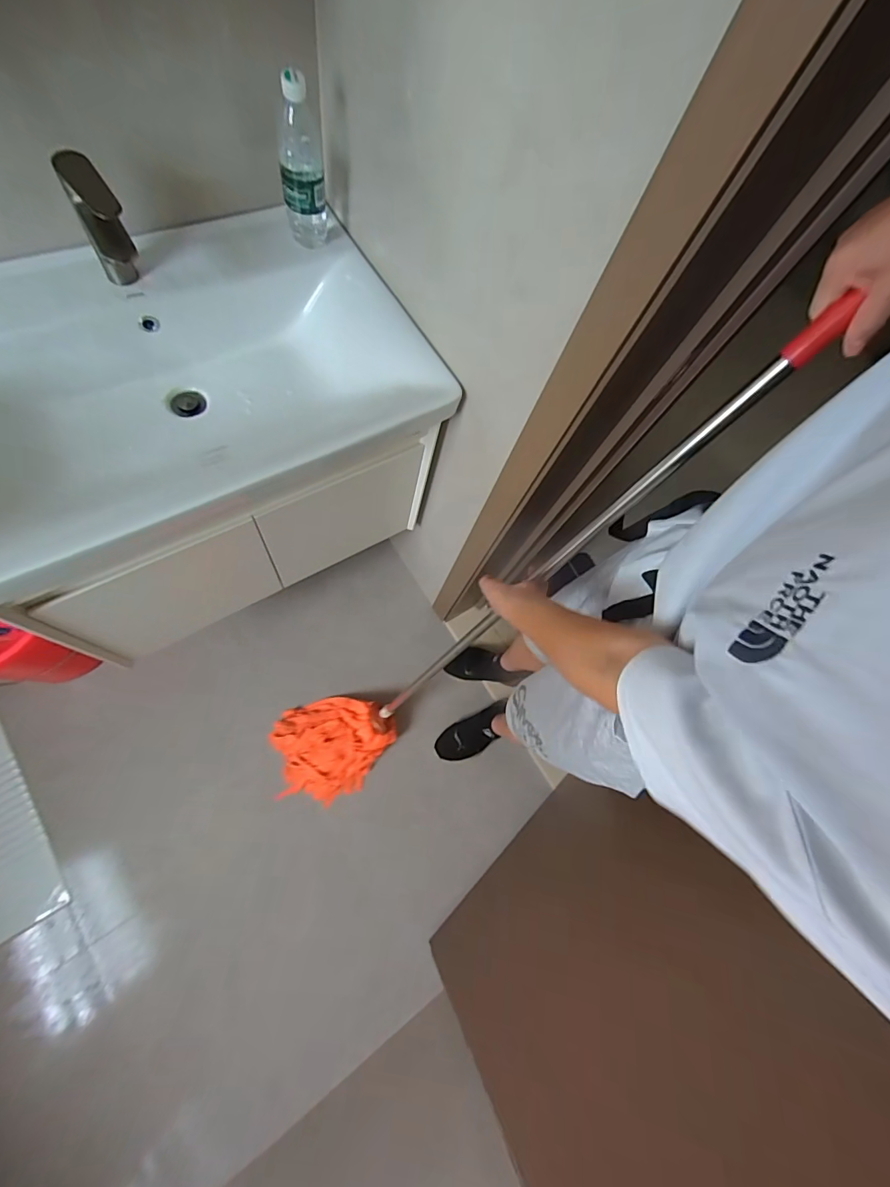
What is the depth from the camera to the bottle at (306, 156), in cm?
71.6
